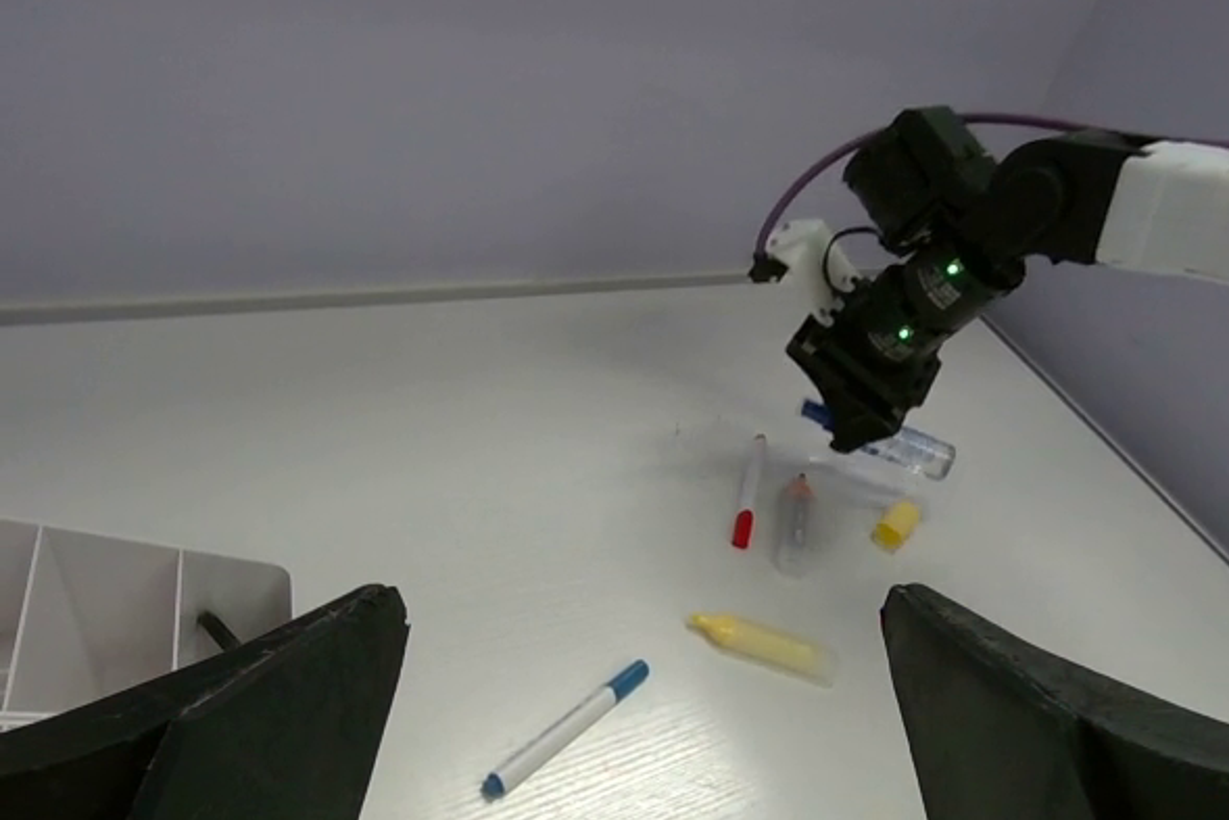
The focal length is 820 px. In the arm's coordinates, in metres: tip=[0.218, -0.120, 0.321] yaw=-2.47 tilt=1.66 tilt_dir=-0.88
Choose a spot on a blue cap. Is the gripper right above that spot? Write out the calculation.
Blue cap: pixel (637, 670)
Spot straight below the gripper: below the picture
Error right in the picture: about 0.058 m
Error up in the picture: about 0.184 m
Picture right, in the arm's axes = (cos(yaw), sin(yaw)) = (cos(-2.47), sin(-2.47)) = (-0.783, -0.622)
Picture up, in the arm's axes = (-sin(yaw), cos(yaw)) = (0.622, -0.783)
Move = error right * picture right + error up * picture up = 0.058 * (-0.783, -0.622) + 0.184 * (0.622, -0.783) = (0.069, -0.180) m
Target = tip + move = (0.218, -0.120) + (0.069, -0.180) = (0.287, -0.300) m
Distance to move = sqrt(0.069^2 + (-0.180)^2) = 0.193 m
Lined up (within 0.02 m)? 0.193 >= 0.02, so no
